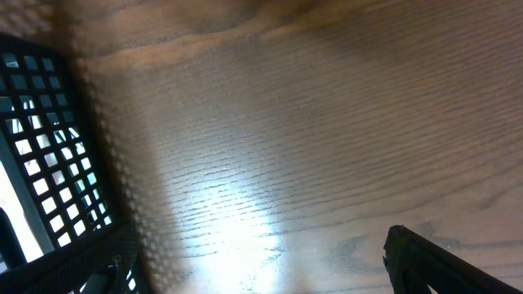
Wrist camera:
The black basket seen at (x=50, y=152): still ahead of the fingertips after they advance 5.4cm in the direction they face? Return a boolean. True
Looking at the gripper, is the black basket off to its left or its right? Left
